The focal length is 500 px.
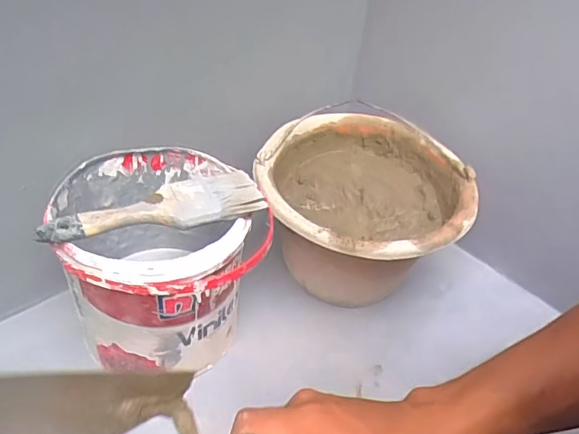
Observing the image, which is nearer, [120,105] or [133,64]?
[133,64]

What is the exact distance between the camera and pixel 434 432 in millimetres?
335

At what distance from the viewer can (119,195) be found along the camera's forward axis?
0.551 meters

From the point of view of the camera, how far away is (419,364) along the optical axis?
59.9cm

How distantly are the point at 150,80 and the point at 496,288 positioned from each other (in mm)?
518

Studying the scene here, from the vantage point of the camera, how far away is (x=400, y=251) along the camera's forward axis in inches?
19.62

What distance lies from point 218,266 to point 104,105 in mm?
297

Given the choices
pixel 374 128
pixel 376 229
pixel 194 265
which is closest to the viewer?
pixel 194 265

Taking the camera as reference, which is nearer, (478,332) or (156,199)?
(156,199)

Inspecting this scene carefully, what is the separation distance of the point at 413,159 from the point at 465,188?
0.313 ft

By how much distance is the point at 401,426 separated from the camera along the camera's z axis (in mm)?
330

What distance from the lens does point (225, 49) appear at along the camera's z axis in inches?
20.36

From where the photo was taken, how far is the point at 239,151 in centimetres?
71.4

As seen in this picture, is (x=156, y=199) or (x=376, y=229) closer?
(x=156, y=199)

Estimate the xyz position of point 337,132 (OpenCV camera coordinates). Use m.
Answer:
(0.064, -0.113, 0.674)

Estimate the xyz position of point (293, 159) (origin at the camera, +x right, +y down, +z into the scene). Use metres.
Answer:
(0.005, -0.076, 0.657)

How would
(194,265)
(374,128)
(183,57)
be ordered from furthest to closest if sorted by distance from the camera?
(374,128) > (183,57) > (194,265)

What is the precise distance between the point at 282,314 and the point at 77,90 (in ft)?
1.197

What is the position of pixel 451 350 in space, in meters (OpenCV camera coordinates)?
(0.196, 0.162, 0.617)

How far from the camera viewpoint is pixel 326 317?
2.032ft

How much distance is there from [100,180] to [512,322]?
530 mm

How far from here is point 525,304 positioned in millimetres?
671

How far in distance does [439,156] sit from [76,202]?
16.73 inches
